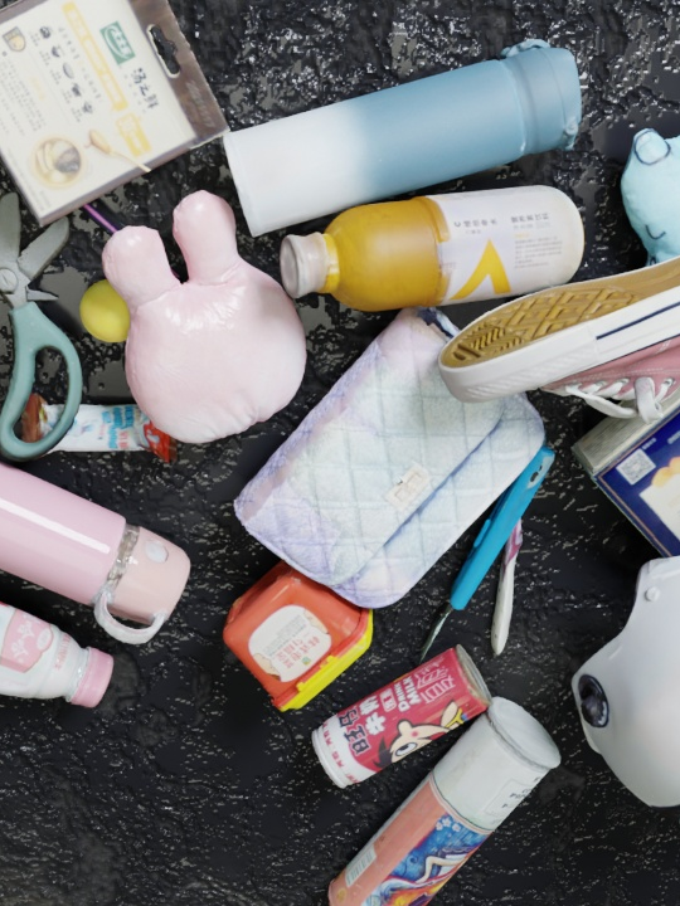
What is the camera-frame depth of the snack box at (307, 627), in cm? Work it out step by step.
Edges: (271, 702), (372, 613)
True size across the view ≈ 9.6 cm
Size in the image = √((372 - 271)² + (702 - 613)²) = 135 px
Focal length ≈ 1160 px
Depth = focal length · true size / size in the image = 1160 · 9.6 / 135 = 82.5 cm
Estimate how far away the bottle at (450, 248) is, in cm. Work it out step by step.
Edges: (279, 265), (584, 234)
True size across the view ≈ 19.0 cm
Size in the image = √((584 - 279)² + (265 - 234)²) = 307 px
Depth = focal length · true size / size in the image = 1160 · 19.0 / 307 = 71.8 cm
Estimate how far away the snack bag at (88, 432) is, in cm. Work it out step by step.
Edges: (20, 423), (173, 440)
True size across the view ≈ 10.3 cm
Size in the image = √((173 - 20)² + (440 - 423)²) = 154 px
Depth = focal length · true size / size in the image = 1160 · 10.3 / 154 = 77.6 cm
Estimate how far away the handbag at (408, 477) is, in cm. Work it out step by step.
Edges: (457, 328), (258, 542)
True size across the view ≈ 19.8 cm
Size in the image = √((457 - 258)² + (542 - 328)²) = 292 px
Depth = focal length · true size / size in the image = 1160 · 19.8 / 292 = 78.7 cm
